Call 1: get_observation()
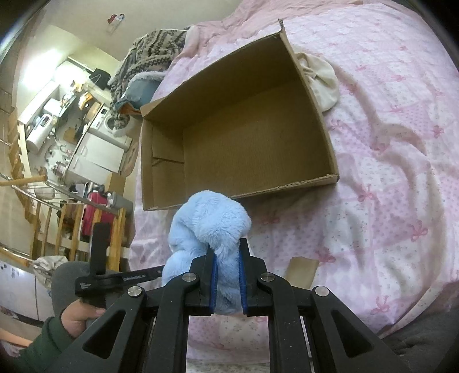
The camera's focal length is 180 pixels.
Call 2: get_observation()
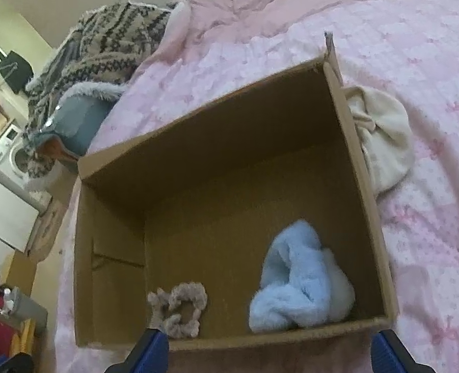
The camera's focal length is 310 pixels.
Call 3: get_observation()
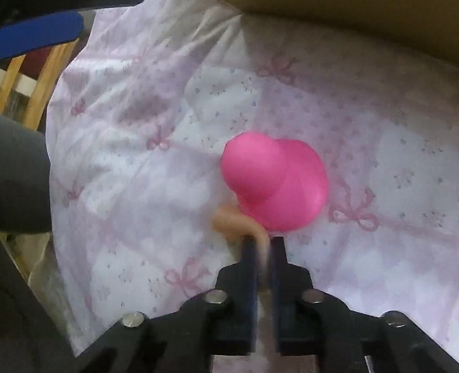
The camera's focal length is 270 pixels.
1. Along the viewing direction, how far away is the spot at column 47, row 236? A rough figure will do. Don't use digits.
Twenty-four centimetres.
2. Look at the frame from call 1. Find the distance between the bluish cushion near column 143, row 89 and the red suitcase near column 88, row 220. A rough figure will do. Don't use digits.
One hundred fifty-nine centimetres.
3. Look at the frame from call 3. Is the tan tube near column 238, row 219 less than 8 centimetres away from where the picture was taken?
Nope.
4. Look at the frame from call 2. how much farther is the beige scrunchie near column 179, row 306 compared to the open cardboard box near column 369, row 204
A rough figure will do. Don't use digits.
Sixteen centimetres.
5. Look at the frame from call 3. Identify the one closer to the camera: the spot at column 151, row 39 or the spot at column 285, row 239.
The spot at column 285, row 239.
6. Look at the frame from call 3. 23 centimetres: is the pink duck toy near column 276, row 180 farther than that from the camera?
Nope.
